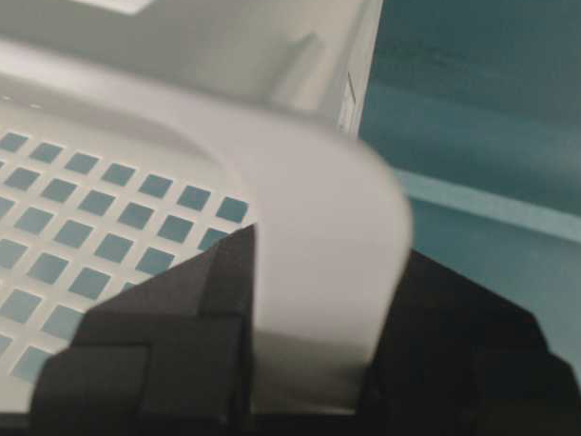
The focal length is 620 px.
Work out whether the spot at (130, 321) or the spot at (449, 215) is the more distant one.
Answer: The spot at (449, 215).
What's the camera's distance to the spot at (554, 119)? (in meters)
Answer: 0.248 metres.
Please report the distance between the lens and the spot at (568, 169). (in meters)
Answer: 0.259 metres.
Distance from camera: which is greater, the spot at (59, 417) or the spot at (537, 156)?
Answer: The spot at (537, 156).
